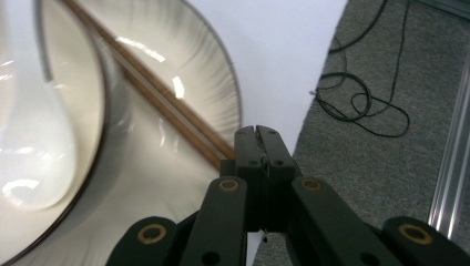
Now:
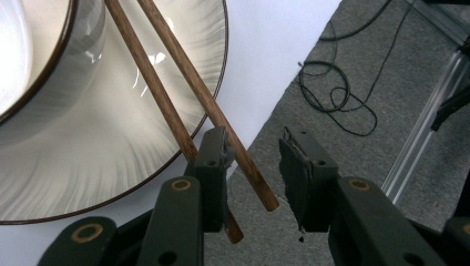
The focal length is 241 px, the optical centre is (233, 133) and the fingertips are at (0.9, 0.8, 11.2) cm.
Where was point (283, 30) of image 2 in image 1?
[287, 66]
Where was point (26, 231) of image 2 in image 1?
out of view
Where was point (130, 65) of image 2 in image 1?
[157, 129]
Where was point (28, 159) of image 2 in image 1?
[80, 242]
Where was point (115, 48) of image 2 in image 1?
[141, 113]
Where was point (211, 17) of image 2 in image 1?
[218, 74]
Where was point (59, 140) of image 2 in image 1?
[107, 213]
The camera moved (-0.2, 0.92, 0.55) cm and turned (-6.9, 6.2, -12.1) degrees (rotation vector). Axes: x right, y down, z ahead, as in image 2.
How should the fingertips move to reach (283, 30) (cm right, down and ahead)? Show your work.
Match in image 1: (287, 66)
Lens distortion: small
Corrected for the turn = (287, 66) rotated by (6.9, -6.2, 12.1) degrees = (278, 46)
Parallax in y = 46 - 30 = 16 px
Pixels from centre = 46 - 133 = -87 px
Depth = (focal length × move down - pixels from centre × move ahead) / parallax = (241 × 0.92 - (-87) × 0.55) / 16 = (221.72 - (-47.85)) / 16 = 269.57 / 16 = 16.8 cm
Right of the camera = (x - centre x) × depth / focal length = (283 - 233) × 16.8 / 241 = 3.5 cm
Down from the camera = (y - centre y) × depth / focal length = (30 - 133) × 16.8 / 241 = -7.2 cm
From the fingertips = (right, down, depth) - fingertips = (3.5, -7.2, 16.8) - (0.9, 0.8, 11.2) = (2.6, -8.0, 5.6) cm
If I closed now, would that point be between the fingertips? no
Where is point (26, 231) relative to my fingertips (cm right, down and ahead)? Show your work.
Match in image 1: out of view, so can't triangulate
Estimated depth ≈ 13.3 cm
Right of the camera ≈ -11.6 cm
Down from the camera ≈ 5.4 cm
From the fingertips = (right, down, depth) - fingertips = (-11.6, 5.4, 13.3) - (0.9, 0.8, 11.2) = (-12.5, 4.6, 2.1) cm
If I closed now, would that point be between the fingertips? no
